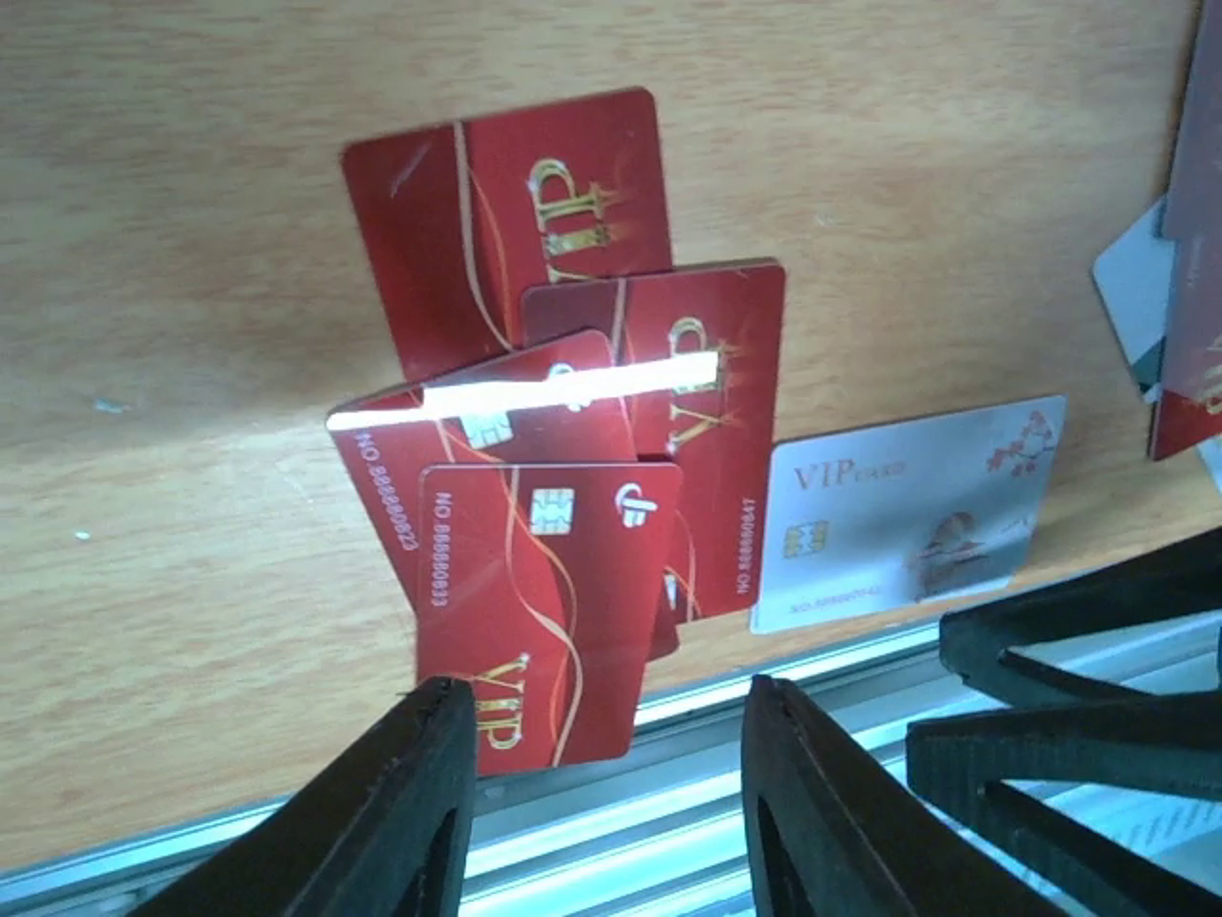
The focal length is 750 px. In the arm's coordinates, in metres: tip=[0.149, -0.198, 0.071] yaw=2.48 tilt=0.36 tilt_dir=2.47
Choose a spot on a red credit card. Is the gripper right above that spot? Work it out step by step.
Red credit card: pixel (541, 572)
Going straight down, the gripper lands at: (501, 491)
Offset right in the picture ≈ 0.007 m
Offset up in the picture ≈ -0.021 m
Picture right, in the arm's axes = (cos(yaw), sin(yaw)) = (cos(2.48), sin(2.48)) = (-0.789, 0.614)
Picture up, in the arm's axes = (-sin(yaw), cos(yaw)) = (-0.614, -0.789)
Move = offset right × picture right + offset up × picture up = 0.007 × (-0.789, 0.614) + (-0.021) × (-0.614, -0.789) = (0.007, 0.021) m
Target = tip + move = (0.149, -0.198) + (0.007, 0.021) = (0.156, -0.177) m
Length of the move = √(0.007² + 0.021²) = 0.022 m
Lined up (within 0.02 m)? 0.022 ≥ 0.02, so no
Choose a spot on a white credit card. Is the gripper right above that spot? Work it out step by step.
White credit card: pixel (913, 511)
Going straight down, the gripper lands at: (501, 491)
Offset right in the picture ≈ 0.104 m
Offset up in the picture ≈ -0.025 m
Picture right, in the arm's axes = (cos(yaw), sin(yaw)) = (cos(2.48), sin(2.48)) = (-0.789, 0.614)
Picture up, in the arm's axes = (-sin(yaw), cos(yaw)) = (-0.614, -0.789)
Move = offset right × picture right + offset up × picture up = 0.104 × (-0.789, 0.614) + (-0.025) × (-0.614, -0.789) = (-0.067, 0.084) m
Target = tip + move = (0.149, -0.198) + (-0.067, 0.084) = (0.082, -0.114) m
Length of the move = √((-0.067)² + 0.084²) = 0.107 m
Lined up (within 0.02 m)? 0.107 ≥ 0.02, so no
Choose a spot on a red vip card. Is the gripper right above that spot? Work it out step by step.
Red vip card: pixel (1190, 405)
Going straight down, the gripper lands at: (501, 491)
Offset right in the picture ≈ 0.192 m
Offset up in the picture ≈ -0.006 m, ignoring height (the point only appears above the landing spot because of the viewpoint)
Picture right, in the arm's axes = (cos(yaw), sin(yaw)) = (cos(2.48), sin(2.48)) = (-0.789, 0.614)
Picture up, in the arm's axes = (-sin(yaw), cos(yaw)) = (-0.614, -0.789)
Move = offset right × picture right + offset up × picture up = 0.192 × (-0.789, 0.614) + (-0.006) × (-0.614, -0.789) = (-0.148, 0.123) m
Target = tip + move = (0.149, -0.198) + (-0.148, 0.123) = (0.001, -0.075) m
Length of the move = √((-0.148)² + 0.123²) = 0.192 m
Lined up (within 0.02 m)? 0.192 ≥ 0.02, so no
